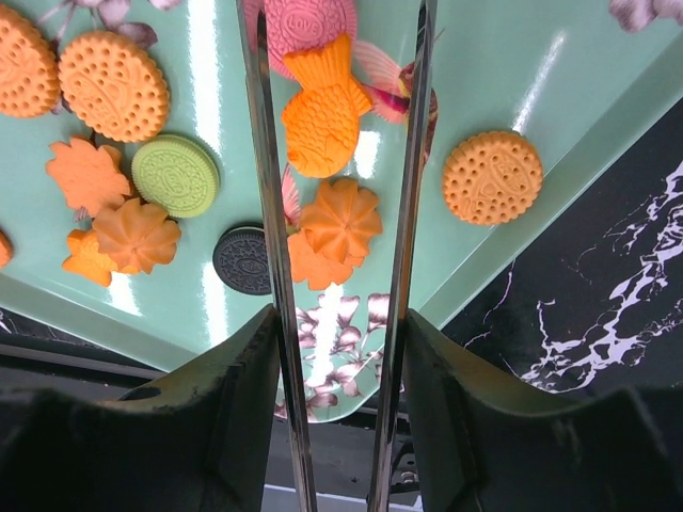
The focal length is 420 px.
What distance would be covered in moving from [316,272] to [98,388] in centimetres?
24.6

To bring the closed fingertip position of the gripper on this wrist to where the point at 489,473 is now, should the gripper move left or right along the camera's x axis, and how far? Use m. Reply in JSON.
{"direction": "right", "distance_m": 0.022}

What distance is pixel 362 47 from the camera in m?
0.179

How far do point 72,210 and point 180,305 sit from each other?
0.282 ft

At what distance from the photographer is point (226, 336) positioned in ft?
0.967

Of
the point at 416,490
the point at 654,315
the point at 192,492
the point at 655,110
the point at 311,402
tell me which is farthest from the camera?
the point at 416,490

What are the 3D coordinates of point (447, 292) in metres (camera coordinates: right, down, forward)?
(0.061, 0.019, 0.251)

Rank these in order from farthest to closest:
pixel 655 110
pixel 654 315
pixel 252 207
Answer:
pixel 654 315 → pixel 252 207 → pixel 655 110

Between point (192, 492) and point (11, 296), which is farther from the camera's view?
point (11, 296)

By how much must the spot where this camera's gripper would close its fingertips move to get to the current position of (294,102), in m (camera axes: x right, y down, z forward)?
(-0.021, -0.088, 0.032)

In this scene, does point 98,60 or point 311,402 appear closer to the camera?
point 98,60

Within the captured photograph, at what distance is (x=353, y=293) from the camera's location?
0.262 metres

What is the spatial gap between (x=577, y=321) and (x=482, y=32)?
191 millimetres

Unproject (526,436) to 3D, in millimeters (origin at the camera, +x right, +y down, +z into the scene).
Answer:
(20, 20, 46)

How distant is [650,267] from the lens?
0.241 m

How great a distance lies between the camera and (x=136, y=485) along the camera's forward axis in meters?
0.053

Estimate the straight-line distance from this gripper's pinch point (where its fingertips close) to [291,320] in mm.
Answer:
21

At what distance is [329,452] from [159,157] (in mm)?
291

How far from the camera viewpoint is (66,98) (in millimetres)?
190

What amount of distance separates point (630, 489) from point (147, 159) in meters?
0.224

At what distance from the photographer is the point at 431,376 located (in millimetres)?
95

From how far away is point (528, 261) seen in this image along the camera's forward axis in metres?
0.245

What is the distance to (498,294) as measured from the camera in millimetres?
261

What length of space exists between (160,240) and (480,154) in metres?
0.169

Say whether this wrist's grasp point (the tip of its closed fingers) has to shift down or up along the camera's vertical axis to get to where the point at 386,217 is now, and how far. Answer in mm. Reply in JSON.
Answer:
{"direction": "up", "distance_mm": 43}

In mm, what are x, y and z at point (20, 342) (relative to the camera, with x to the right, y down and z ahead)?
(-274, 70, 349)
